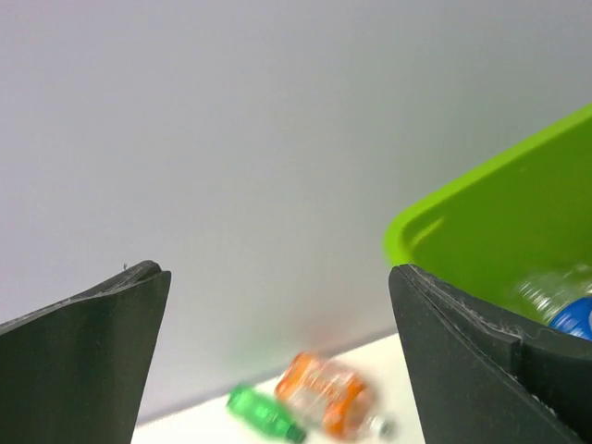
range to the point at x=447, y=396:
10.1 centimetres
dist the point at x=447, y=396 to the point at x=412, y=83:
45.1 centimetres
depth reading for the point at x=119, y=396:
10.6 centimetres
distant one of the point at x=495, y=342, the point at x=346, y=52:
the point at x=346, y=52
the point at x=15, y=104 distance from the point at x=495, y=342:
56.2 centimetres
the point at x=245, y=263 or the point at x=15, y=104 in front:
the point at x=15, y=104
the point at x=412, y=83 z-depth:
48.6 centimetres
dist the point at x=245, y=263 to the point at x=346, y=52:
34.6 centimetres
